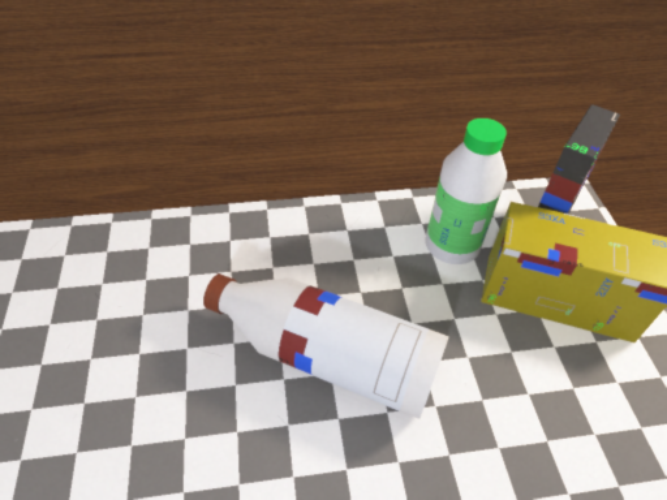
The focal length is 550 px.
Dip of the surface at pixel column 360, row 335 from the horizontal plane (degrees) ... 13
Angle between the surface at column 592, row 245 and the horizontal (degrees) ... 0
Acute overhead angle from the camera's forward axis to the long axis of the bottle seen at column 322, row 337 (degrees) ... 69
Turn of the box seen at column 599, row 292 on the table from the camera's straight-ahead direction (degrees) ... 74
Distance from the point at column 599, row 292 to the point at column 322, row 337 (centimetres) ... 22.2
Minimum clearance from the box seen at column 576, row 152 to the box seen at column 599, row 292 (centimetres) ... 0.6
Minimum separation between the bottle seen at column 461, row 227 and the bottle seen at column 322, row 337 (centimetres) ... 10.4
